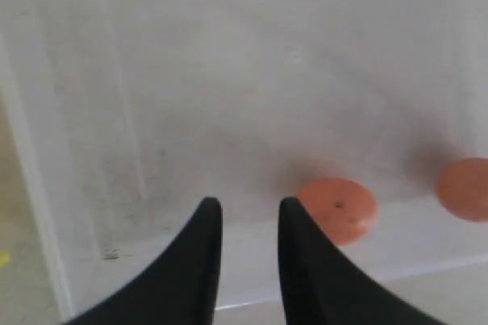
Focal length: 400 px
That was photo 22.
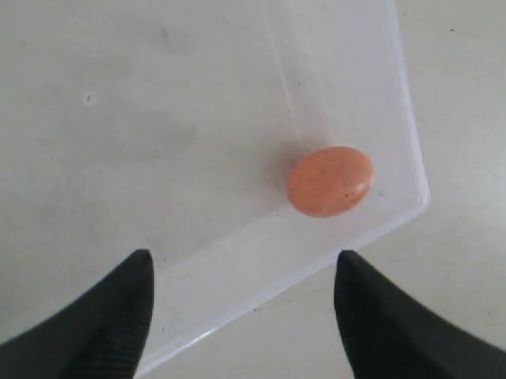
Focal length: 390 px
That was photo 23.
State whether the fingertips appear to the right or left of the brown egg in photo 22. Left
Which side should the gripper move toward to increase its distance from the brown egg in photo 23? Left
